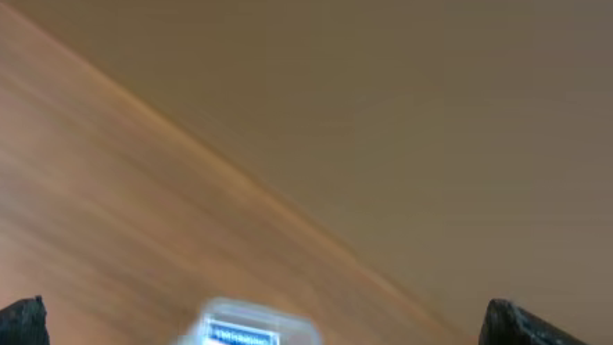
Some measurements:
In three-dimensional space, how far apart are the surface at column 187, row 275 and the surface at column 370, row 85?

~12.0 in.

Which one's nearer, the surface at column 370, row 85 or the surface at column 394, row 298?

The surface at column 370, row 85.

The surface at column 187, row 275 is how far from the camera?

~20.3 in.

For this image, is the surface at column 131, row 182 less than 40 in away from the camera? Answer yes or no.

Yes.

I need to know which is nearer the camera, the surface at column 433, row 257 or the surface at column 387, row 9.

The surface at column 387, row 9.

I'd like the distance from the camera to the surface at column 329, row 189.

~25.0 in.

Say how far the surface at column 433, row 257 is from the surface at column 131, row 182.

~17.0 in.

